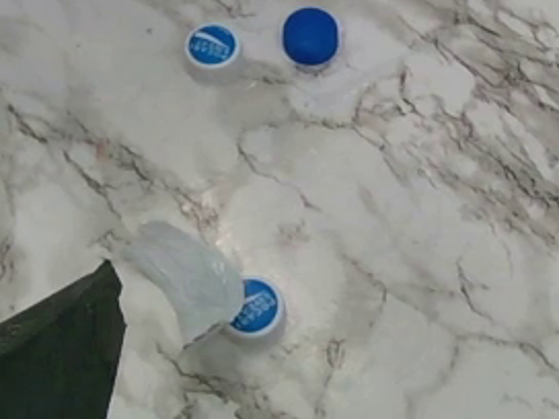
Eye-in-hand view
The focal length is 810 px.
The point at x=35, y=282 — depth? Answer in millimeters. 393 mm
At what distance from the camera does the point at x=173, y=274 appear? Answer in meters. 0.380 m
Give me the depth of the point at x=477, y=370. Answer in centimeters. 36.7 cm
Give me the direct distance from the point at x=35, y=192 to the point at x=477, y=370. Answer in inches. 9.0 in
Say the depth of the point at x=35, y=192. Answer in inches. 16.2 in
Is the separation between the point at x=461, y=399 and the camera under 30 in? yep
